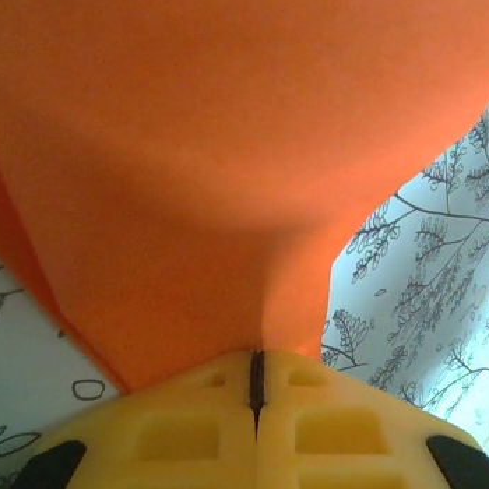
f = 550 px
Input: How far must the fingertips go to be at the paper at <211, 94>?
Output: 5.1 centimeters
